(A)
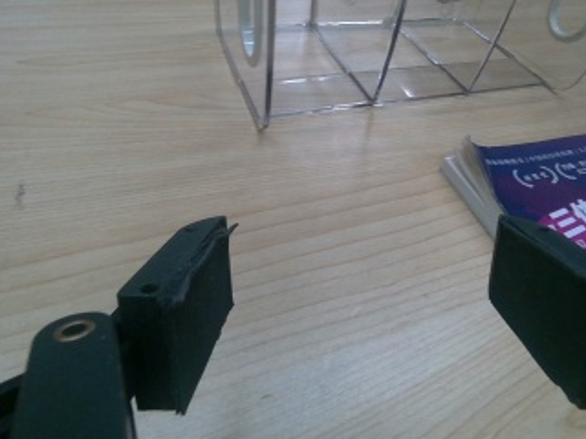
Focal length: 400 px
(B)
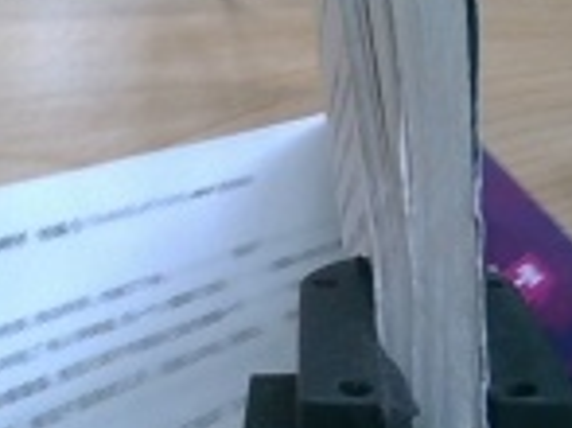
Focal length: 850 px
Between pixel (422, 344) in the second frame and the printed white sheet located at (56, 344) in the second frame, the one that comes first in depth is pixel (422, 344) in the second frame.
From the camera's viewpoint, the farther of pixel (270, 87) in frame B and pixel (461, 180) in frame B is pixel (270, 87) in frame B.
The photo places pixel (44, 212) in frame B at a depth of 18.6cm.
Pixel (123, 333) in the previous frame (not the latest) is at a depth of 6.9cm.
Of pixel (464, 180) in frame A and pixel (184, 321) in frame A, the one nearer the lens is pixel (184, 321) in frame A.
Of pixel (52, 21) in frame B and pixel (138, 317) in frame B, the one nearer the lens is pixel (138, 317) in frame B.
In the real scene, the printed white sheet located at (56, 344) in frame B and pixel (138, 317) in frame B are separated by 1.8cm, point to point.
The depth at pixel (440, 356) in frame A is 15.6cm.
